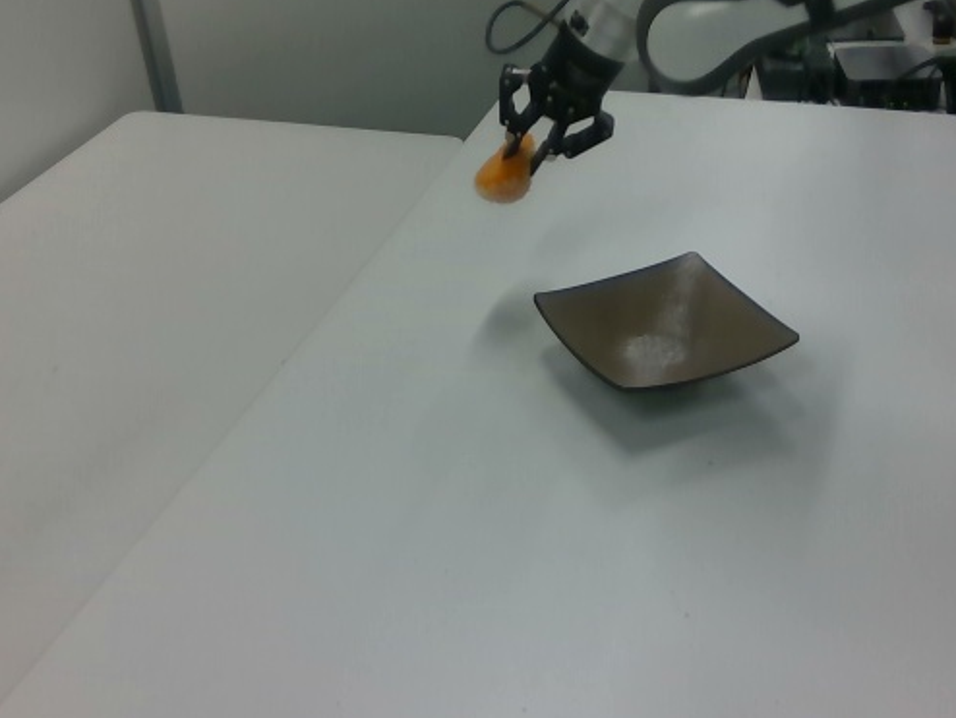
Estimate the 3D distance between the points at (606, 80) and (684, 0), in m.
0.192
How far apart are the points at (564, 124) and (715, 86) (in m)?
0.242
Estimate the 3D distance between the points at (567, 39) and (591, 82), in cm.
4.8
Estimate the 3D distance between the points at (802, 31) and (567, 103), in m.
0.305
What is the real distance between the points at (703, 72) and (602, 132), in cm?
24.0
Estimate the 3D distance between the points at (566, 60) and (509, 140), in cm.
13.1
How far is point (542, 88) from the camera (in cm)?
122.1
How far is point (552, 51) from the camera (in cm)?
118.6
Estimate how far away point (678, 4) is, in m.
0.998
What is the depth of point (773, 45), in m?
0.985
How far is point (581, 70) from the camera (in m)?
1.170
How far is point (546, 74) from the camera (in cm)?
120.9
